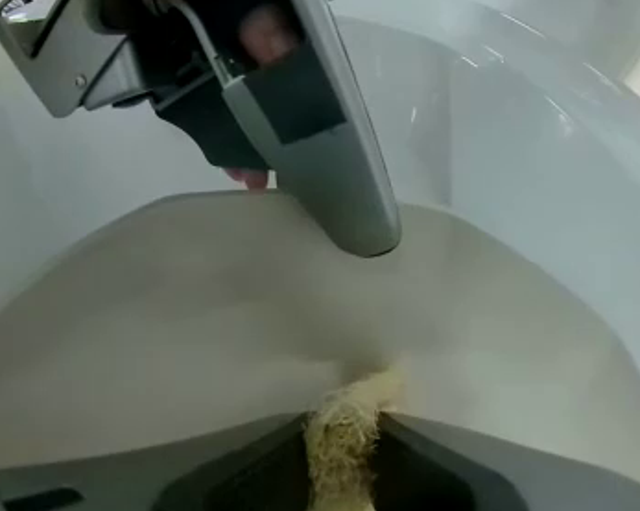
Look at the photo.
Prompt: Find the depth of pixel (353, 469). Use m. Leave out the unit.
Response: 0.084

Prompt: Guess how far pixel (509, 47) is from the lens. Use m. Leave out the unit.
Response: 0.235

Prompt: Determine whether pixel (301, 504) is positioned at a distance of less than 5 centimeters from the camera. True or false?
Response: false

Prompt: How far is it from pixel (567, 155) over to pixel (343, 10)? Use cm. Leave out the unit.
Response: 23.9

